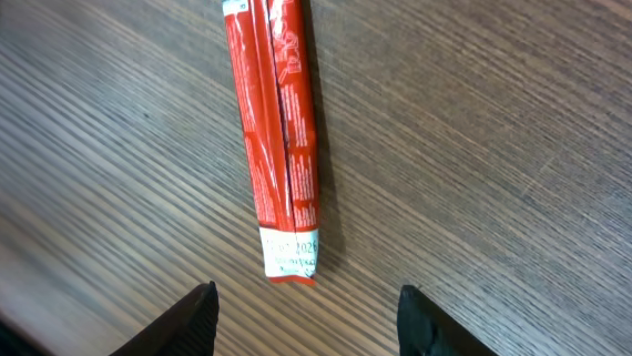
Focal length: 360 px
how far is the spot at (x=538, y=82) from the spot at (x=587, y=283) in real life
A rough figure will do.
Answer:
3 inches.
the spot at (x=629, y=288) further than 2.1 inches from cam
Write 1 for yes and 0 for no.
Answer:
1
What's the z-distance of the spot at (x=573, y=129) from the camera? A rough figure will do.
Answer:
4 inches.
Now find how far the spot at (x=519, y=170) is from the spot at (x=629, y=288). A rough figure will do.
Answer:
2 inches.
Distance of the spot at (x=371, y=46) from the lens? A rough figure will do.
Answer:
5 inches.
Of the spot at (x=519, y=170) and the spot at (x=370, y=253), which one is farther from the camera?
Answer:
The spot at (x=370, y=253).
